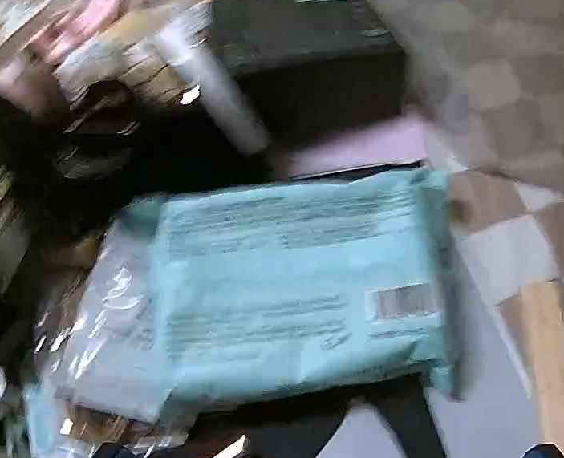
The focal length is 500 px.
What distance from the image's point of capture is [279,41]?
0.746ft

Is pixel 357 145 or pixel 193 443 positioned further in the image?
pixel 357 145

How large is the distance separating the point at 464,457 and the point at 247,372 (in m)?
0.090

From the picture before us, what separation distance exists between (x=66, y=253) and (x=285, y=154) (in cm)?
11.7

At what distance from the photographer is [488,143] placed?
223 millimetres

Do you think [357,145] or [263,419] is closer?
[263,419]

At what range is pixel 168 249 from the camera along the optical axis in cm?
19.8

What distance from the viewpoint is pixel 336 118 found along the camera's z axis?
9.71 inches

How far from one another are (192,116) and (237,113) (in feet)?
0.066

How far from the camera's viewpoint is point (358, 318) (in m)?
0.182

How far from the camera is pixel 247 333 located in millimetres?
184

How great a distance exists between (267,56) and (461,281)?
0.131 meters

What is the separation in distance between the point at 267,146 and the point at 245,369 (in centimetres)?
11.2

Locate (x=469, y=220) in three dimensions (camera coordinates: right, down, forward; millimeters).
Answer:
(83, -6, 214)

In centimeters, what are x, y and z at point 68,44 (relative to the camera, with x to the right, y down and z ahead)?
(-14.8, -13.2, 31.0)

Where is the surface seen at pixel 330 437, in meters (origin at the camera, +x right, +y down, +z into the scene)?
(0.018, 0.082, 0.185)

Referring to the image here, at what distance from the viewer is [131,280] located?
0.683ft

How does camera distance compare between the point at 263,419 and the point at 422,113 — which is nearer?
the point at 263,419

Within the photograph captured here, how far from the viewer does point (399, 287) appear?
0.185m

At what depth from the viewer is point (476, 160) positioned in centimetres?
22.6

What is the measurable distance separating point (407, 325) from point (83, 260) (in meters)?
0.149
